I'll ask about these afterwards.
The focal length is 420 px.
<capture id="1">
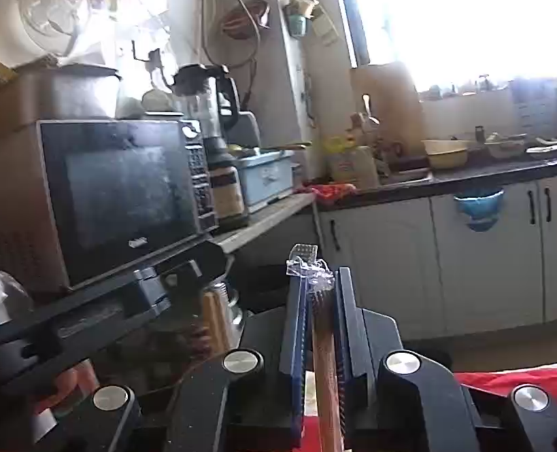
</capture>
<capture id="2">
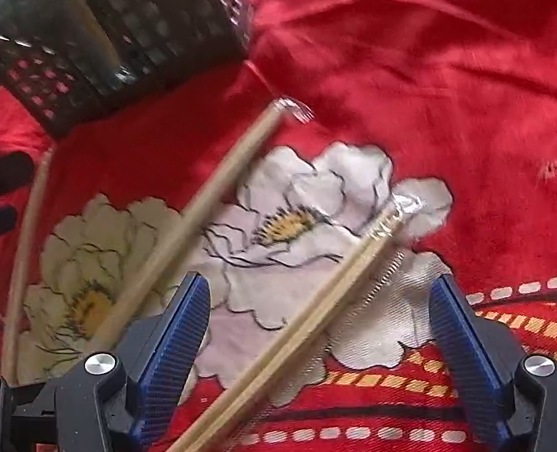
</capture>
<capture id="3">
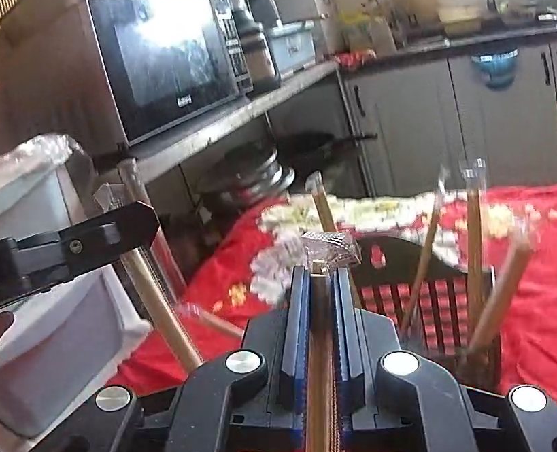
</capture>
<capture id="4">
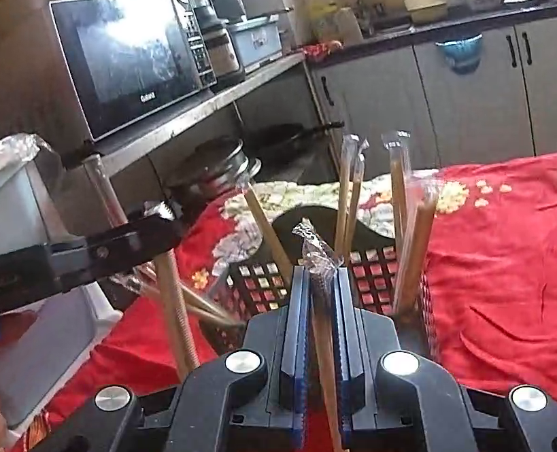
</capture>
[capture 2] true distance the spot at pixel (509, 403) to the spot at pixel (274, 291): 0.1 metres
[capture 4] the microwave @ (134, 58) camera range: 0.7 metres
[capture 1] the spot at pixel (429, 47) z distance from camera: 1.9 metres
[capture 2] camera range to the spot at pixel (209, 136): 0.2 metres
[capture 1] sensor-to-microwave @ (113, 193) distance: 0.7 metres
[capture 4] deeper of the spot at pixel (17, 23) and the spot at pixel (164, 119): the spot at pixel (164, 119)
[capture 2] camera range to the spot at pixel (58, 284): 0.2 metres
